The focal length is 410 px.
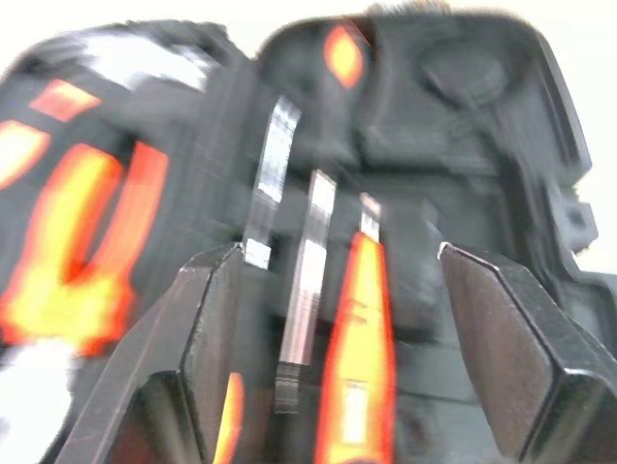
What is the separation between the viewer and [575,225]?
135 millimetres

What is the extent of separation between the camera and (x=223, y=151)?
170mm

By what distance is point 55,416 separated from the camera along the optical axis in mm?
127

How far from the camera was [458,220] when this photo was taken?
0.531 ft

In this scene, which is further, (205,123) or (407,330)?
(205,123)

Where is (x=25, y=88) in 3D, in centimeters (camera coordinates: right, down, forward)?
(-14.5, -7.4, 20.7)

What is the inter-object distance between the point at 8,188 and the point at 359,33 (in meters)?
0.18

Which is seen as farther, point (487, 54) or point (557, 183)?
point (487, 54)

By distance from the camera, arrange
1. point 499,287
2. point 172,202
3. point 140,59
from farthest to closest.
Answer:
1. point 140,59
2. point 172,202
3. point 499,287

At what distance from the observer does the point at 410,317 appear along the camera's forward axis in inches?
5.33

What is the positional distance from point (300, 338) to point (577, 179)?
114mm

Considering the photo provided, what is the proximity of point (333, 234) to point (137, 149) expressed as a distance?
0.317 ft

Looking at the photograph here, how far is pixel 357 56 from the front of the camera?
197 millimetres

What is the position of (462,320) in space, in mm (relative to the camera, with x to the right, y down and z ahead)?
(47, 27, 124)

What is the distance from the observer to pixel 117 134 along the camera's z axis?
7.28 inches

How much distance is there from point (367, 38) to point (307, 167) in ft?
0.28

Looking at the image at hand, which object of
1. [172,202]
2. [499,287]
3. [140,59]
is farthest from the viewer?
[140,59]

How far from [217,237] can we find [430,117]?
0.10 metres

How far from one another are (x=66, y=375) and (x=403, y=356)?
11.1 cm

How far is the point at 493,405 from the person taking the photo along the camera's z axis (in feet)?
0.29

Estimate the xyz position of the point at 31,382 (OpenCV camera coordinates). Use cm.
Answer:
(-9.2, 5.0, 13.3)

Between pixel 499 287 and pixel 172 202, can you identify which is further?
pixel 172 202

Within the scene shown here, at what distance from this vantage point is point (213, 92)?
19.2cm
